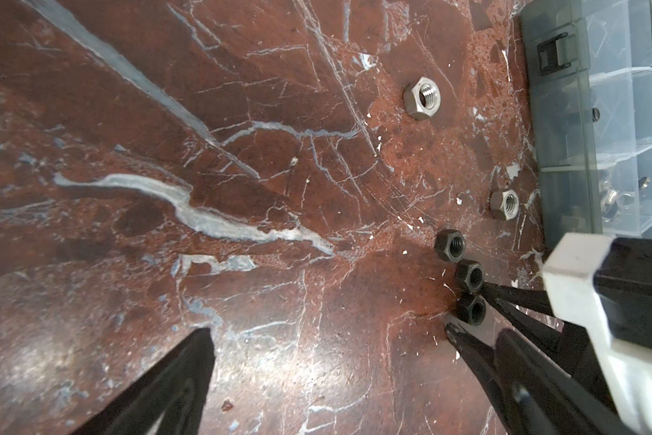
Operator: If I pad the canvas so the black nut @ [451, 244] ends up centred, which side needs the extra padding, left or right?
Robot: right
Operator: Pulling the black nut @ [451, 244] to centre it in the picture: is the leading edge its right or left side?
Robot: left
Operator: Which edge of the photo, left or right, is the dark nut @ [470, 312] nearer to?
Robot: right
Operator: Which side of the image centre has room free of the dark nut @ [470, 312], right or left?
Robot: left
